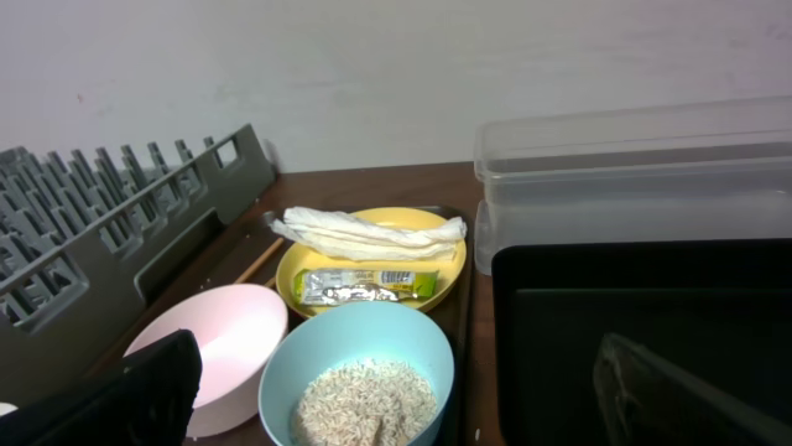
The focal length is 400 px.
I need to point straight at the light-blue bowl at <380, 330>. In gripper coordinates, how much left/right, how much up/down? 1.0 cm left, 12.8 cm down
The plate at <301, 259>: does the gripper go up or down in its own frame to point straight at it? down
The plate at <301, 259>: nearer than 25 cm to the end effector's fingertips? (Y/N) N
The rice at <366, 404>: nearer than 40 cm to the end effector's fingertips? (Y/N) Y
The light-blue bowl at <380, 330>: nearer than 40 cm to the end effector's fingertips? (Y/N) Y
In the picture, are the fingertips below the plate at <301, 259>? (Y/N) Y
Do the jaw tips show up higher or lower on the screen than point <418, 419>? higher
